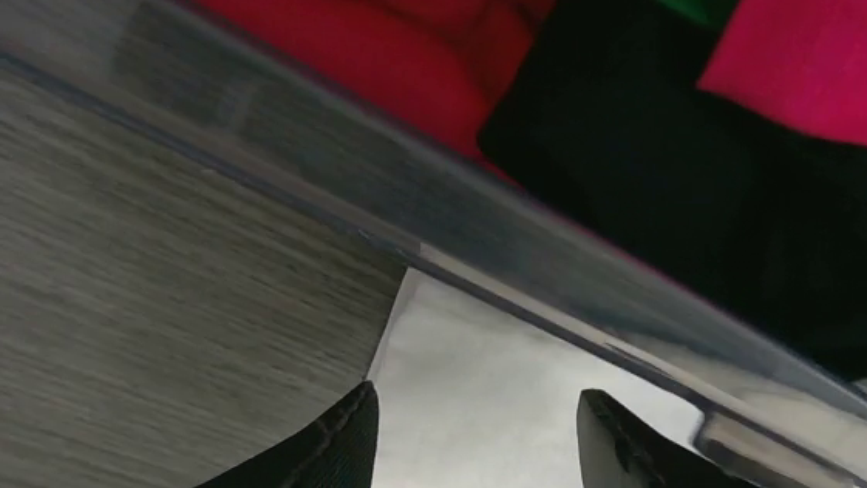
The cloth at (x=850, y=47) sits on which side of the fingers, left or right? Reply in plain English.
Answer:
It's right for the cloth at (x=850, y=47).
